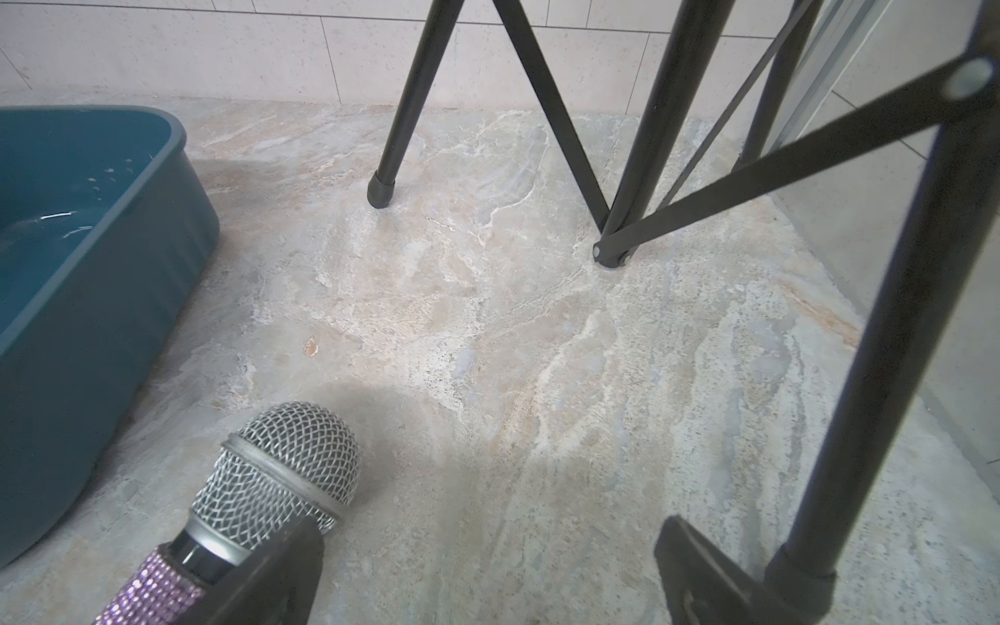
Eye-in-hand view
> is the pink glitter microphone at pixel (286, 465) on the gripper's right side
Reply YES or NO.
NO
